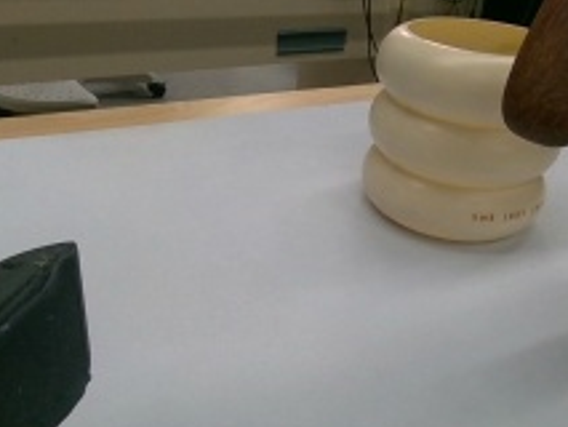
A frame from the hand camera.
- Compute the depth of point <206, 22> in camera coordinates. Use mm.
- 1471 mm
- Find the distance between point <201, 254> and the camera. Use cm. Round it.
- 29 cm
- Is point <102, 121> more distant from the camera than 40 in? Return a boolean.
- False
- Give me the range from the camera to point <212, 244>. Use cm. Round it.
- 30 cm
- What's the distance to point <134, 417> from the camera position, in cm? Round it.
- 20 cm
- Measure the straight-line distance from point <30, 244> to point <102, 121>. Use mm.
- 209 mm
